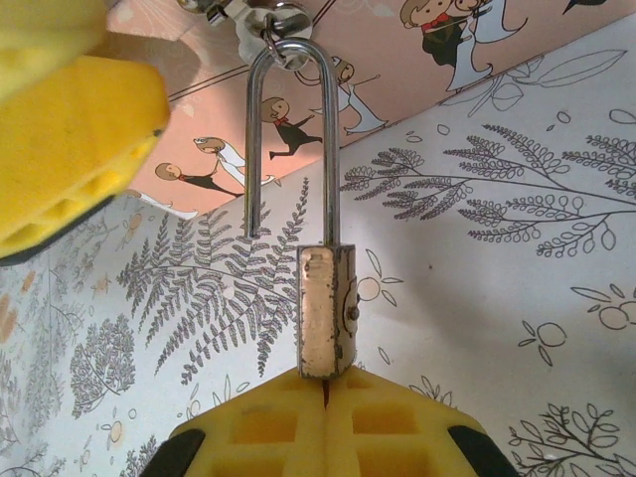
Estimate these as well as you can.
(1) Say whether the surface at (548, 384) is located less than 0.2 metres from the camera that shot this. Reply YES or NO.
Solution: YES
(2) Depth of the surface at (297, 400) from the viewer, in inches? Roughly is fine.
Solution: 3 inches
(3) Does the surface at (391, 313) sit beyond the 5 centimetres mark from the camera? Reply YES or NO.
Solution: YES
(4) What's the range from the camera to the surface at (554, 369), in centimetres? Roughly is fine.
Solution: 9 centimetres
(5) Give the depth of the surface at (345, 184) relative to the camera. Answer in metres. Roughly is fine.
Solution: 0.15 metres
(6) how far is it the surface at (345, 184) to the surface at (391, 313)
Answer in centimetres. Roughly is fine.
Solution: 5 centimetres
